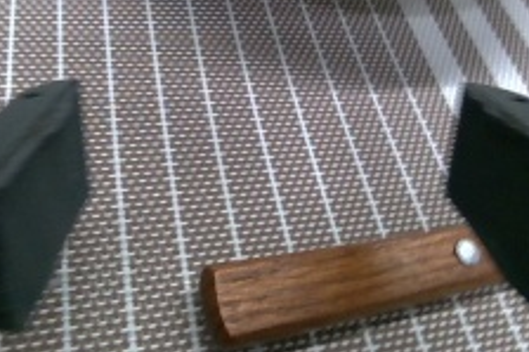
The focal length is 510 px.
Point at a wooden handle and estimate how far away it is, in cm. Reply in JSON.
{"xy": [338, 284], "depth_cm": 10.6}
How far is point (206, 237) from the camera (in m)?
0.119
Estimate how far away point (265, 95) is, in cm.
14.6
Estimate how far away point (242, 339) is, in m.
0.097
